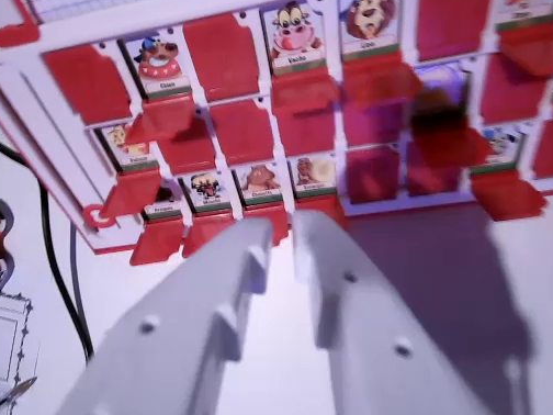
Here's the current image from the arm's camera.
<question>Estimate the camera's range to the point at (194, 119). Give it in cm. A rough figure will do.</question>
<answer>It's about 18 cm away.</answer>
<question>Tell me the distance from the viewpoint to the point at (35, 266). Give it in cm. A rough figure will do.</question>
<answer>Around 26 cm.</answer>
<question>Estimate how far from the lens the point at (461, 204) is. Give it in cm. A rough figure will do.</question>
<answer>Roughly 23 cm from the viewpoint.</answer>
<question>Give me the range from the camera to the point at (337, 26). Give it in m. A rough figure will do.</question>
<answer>0.16 m from the camera.</answer>
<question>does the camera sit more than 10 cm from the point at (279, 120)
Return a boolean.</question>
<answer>true</answer>
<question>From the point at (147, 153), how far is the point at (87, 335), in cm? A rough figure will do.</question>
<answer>About 14 cm, straight-line.</answer>
